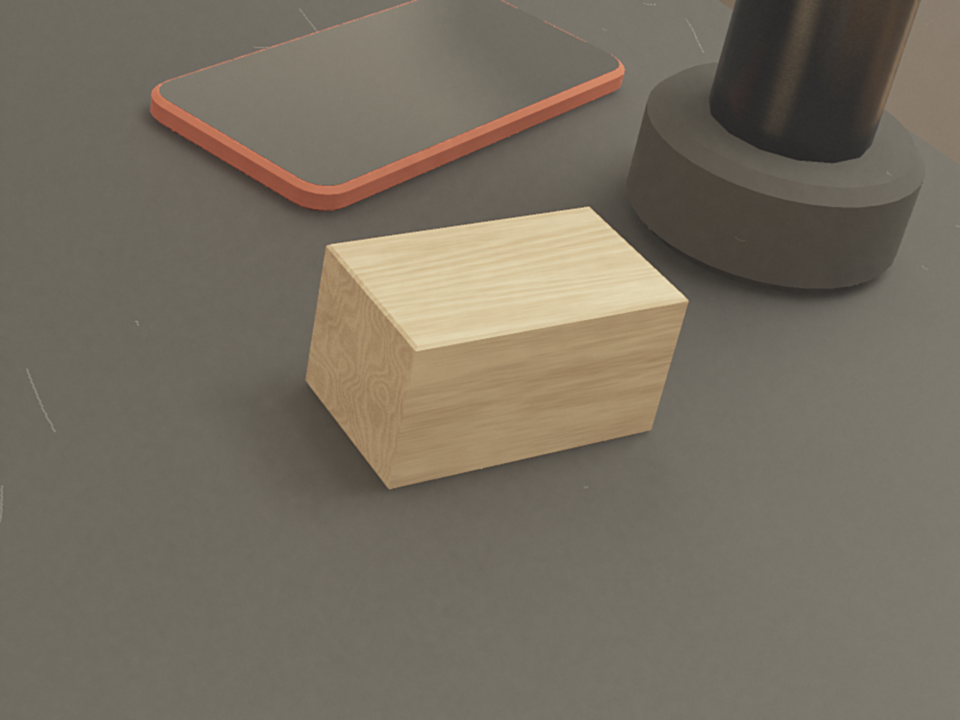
How far back from the lens is pixel (504,655)? Report lengths in metres.
0.377 m
What's the depth of the phone at (383,97) in this frame? Report lengths in metres.
0.558 m
Which is the more distant of pixel (320,240) and the block at (490,342)?
pixel (320,240)
Pick the farther one: pixel (675,66) or pixel (478,287).
pixel (675,66)
Taking 0.2 m as the threshold, is pixel (364,487) beyond it from the camera? (yes/no)
yes
How far away from the viewer does pixel (806,46) sit? Report lengths in metres.
0.495 m
Compute the depth of pixel (101,183) in camera coordinates. Report lengths in metres.
0.503 m
